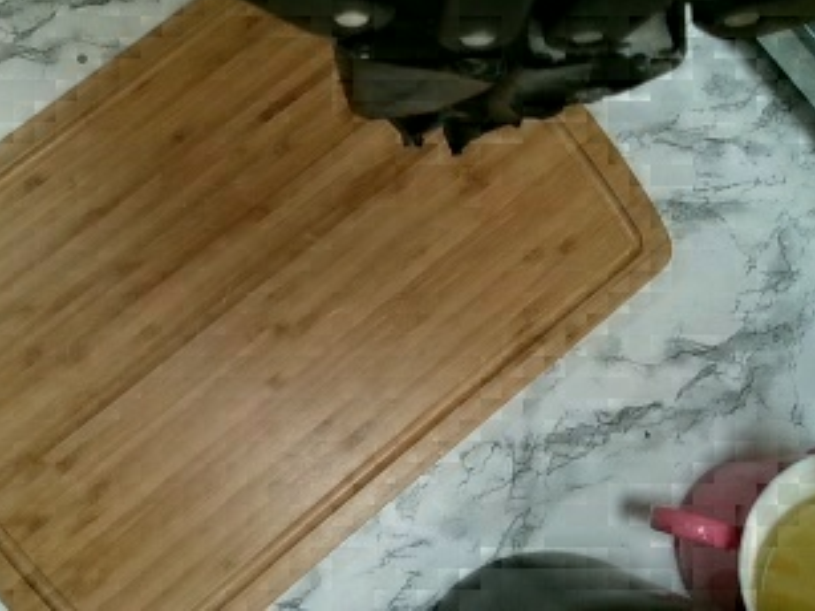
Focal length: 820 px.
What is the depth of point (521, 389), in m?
0.460
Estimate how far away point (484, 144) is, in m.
0.473
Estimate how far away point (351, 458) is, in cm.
44.7
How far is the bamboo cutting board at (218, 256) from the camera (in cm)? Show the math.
Physical span ≈ 29.5 cm
Opposite edges: (87, 81), (396, 494)
Span in the image = √((396 - 87)² + (494 - 81)²) = 516 px
Depth = focal length · physical span / span in the image = 820 · 29.5 / 516 = 46.9 cm
